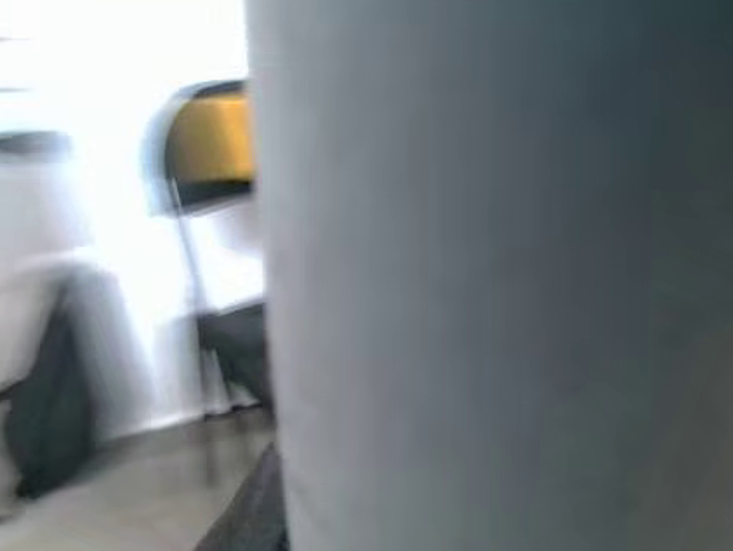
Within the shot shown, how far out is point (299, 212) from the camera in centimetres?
5.7

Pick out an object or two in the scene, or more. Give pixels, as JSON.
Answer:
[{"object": "yellow chair", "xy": [207, 141]}]

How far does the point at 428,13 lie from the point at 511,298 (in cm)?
2.0

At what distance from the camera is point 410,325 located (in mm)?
54

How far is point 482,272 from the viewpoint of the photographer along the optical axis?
0.050m

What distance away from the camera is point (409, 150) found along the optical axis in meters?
0.050

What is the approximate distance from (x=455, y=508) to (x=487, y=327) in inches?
0.64

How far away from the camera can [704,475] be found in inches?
2.02

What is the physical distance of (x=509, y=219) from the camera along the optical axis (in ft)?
0.159

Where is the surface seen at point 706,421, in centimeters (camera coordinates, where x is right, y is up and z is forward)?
(2.5, -1.1, 5.0)

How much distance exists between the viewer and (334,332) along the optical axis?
58 millimetres

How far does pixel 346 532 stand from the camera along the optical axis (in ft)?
0.203

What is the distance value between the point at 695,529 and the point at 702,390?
0.49 inches

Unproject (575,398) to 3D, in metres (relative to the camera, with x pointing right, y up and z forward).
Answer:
(0.016, -0.009, 0.051)
